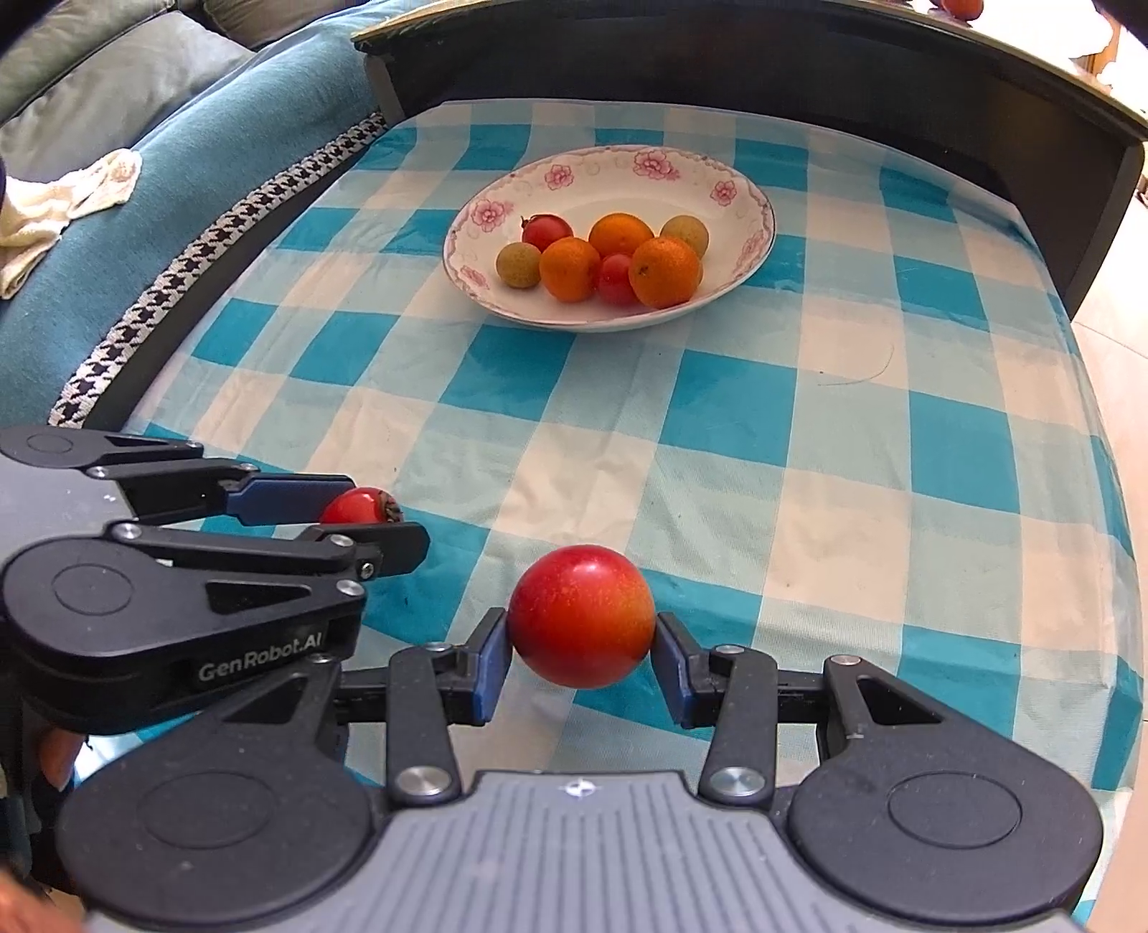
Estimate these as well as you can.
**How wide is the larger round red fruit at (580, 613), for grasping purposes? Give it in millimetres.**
36 mm

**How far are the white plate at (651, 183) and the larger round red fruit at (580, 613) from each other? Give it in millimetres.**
295 mm

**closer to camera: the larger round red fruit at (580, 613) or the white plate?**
The larger round red fruit

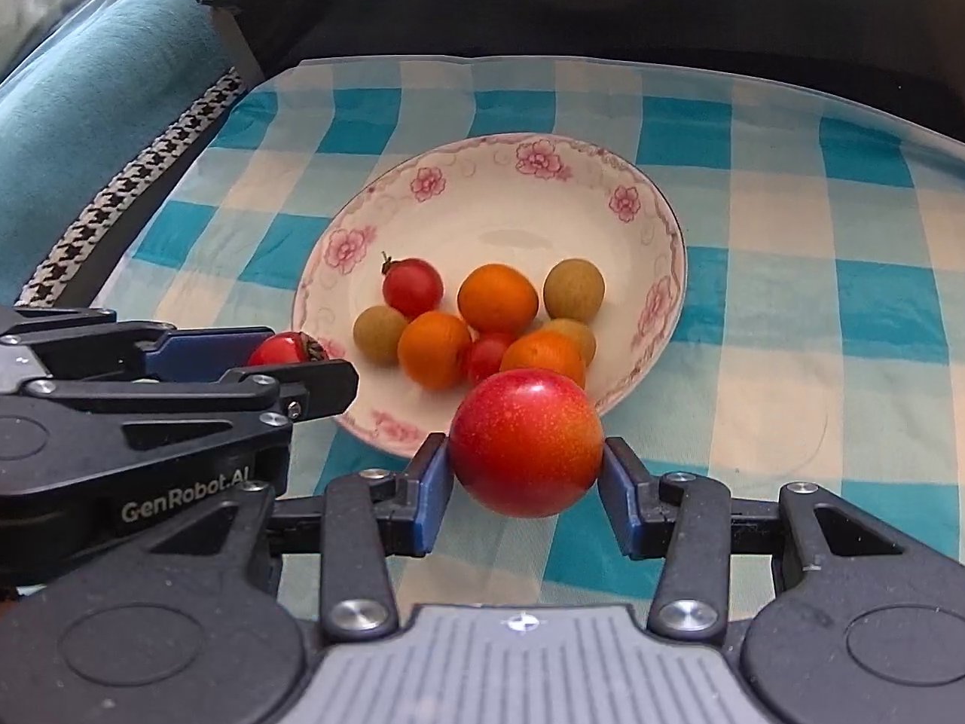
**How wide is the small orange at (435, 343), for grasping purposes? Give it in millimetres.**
28 mm

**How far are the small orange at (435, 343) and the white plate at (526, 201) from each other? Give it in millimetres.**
105 mm

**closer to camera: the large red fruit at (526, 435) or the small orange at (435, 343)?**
The large red fruit

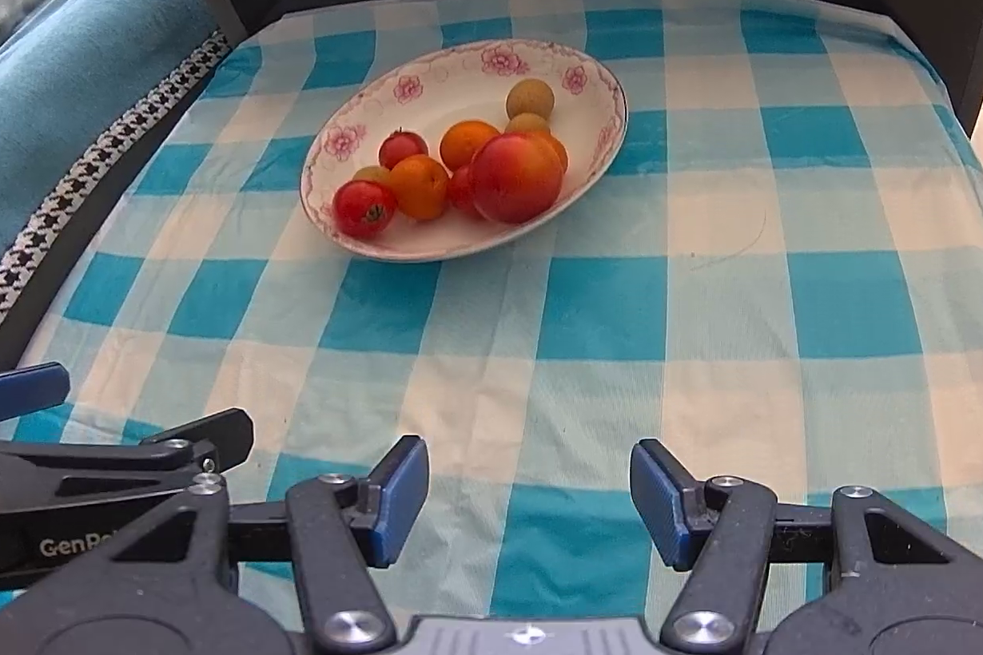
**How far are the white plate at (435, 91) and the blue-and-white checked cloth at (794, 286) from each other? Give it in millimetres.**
249 mm

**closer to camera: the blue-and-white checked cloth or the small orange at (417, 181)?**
The blue-and-white checked cloth

